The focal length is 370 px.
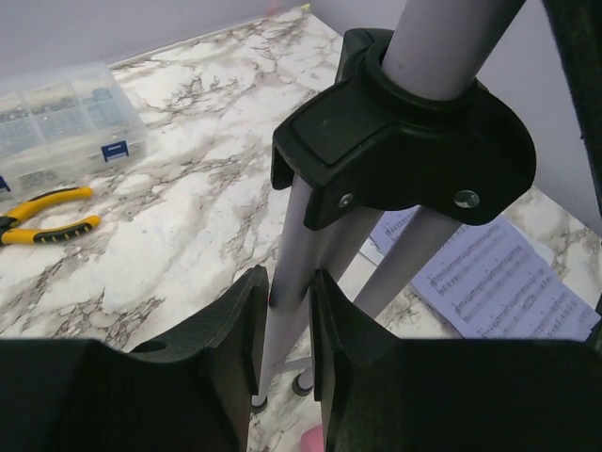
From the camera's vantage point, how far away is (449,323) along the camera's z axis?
1.422ft

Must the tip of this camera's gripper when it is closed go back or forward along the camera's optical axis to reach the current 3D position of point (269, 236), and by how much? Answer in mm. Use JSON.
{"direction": "forward", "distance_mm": 286}

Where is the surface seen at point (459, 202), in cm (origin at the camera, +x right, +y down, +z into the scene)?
(4.0, -0.7, 9.5)

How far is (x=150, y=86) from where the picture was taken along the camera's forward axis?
0.517 meters

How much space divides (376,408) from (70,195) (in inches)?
17.14

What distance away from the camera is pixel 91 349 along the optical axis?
0.035 m

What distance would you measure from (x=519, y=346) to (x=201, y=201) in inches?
16.96

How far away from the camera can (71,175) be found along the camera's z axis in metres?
0.408

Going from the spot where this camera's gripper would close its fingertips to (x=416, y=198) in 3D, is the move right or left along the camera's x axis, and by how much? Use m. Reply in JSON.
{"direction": "right", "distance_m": 0.035}

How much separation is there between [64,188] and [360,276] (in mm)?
349

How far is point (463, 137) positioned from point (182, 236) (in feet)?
1.221

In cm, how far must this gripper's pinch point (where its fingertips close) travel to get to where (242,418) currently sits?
6.1

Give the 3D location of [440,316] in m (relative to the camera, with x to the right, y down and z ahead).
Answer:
(0.162, 0.102, 0.436)

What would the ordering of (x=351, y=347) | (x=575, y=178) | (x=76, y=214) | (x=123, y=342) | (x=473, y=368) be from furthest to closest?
(x=575, y=178) → (x=76, y=214) → (x=123, y=342) → (x=351, y=347) → (x=473, y=368)

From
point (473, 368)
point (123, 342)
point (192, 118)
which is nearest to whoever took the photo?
point (473, 368)

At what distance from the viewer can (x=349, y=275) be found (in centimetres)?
43.3

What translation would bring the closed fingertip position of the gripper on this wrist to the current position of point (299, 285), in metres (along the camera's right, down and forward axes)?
(0.005, 0.002, -0.012)

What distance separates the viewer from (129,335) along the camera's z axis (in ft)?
1.124

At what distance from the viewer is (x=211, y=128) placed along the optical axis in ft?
1.646

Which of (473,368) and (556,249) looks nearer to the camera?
(473,368)

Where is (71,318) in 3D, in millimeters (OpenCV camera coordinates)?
(-216, 81, 338)

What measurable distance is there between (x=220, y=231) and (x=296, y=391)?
0.191 metres

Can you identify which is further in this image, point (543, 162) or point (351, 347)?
point (543, 162)

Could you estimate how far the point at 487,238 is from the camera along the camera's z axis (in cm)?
51.9

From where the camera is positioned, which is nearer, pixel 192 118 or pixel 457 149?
pixel 457 149

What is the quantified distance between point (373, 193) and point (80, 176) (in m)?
0.428

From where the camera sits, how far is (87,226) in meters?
0.374
